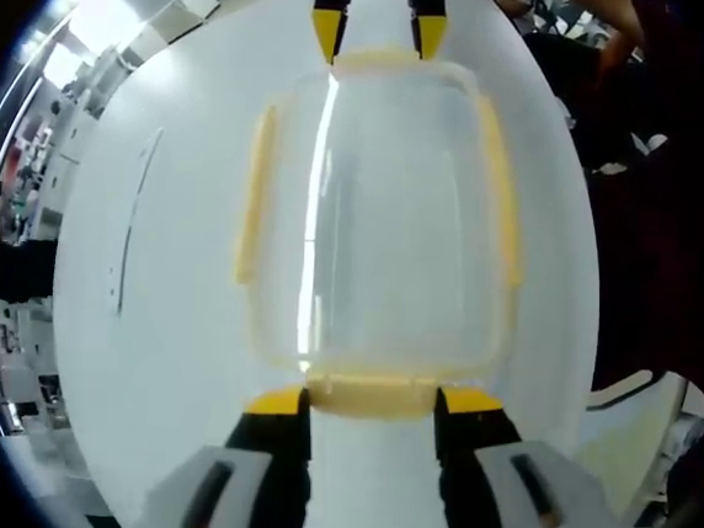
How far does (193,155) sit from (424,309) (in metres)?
0.316

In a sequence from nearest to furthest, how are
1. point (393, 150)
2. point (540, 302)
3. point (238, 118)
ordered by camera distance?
point (540, 302), point (393, 150), point (238, 118)

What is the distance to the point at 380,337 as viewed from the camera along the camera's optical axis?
0.604 feet

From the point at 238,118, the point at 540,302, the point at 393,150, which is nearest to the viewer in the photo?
the point at 540,302

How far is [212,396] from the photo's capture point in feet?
0.685

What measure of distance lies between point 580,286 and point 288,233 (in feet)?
0.865

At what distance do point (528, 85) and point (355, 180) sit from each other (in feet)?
0.826

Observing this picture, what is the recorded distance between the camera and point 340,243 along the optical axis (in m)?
0.204

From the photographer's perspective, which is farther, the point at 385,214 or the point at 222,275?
the point at 222,275

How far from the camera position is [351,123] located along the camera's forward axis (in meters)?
0.221

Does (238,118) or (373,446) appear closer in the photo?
(373,446)

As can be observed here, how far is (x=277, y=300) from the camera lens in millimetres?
206

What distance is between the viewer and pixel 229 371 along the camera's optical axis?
20.9 centimetres

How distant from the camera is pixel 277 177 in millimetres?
226

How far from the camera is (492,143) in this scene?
0.642 feet

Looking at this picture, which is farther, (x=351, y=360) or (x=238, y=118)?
(x=238, y=118)

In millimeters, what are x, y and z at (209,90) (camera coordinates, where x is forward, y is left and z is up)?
(288, 223, 266)

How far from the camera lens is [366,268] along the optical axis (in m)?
0.196

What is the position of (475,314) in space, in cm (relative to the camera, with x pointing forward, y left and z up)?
(17.6, -9.2, -3.8)

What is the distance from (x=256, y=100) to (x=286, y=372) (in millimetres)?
303

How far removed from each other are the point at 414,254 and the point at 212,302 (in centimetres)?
18.9

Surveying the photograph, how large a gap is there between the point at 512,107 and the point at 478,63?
81 mm

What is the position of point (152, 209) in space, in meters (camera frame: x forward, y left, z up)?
(0.265, 0.269, 0.073)
